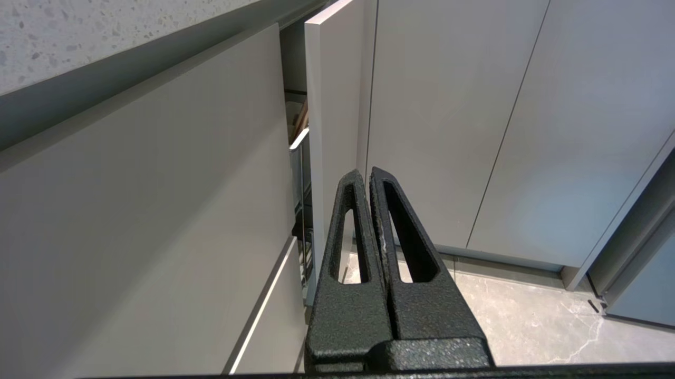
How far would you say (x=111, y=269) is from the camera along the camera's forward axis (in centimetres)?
21.5

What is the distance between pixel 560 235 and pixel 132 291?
1020 mm

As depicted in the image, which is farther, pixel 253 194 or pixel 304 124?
pixel 304 124

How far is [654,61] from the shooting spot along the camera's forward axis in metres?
0.638

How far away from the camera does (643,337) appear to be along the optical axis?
0.921 m

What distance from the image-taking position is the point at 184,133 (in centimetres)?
26.5

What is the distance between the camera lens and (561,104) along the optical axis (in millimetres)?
726

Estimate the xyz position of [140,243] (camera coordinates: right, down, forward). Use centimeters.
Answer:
(-13.6, 3.4, 23.6)

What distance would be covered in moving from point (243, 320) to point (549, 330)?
88.6cm

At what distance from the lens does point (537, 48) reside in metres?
0.675

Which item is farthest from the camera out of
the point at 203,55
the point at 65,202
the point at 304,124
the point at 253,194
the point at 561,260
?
the point at 561,260

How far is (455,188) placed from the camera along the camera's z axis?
3.026 ft

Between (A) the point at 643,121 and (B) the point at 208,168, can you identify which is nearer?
(B) the point at 208,168

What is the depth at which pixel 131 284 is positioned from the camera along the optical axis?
0.235m

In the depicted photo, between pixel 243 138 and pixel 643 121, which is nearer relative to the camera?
pixel 243 138

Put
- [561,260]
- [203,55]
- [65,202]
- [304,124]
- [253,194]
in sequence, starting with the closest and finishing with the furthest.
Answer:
1. [65,202]
2. [203,55]
3. [253,194]
4. [304,124]
5. [561,260]

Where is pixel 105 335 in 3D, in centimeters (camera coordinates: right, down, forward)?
(-14.9, 9.1, 21.9)

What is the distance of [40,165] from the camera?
0.532 feet

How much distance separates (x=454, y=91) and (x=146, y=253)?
28.15 inches

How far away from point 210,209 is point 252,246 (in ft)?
0.399

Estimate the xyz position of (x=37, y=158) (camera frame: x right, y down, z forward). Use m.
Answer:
(-0.140, -0.017, 0.160)

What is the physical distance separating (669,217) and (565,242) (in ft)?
0.738

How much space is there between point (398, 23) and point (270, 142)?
45.4 cm
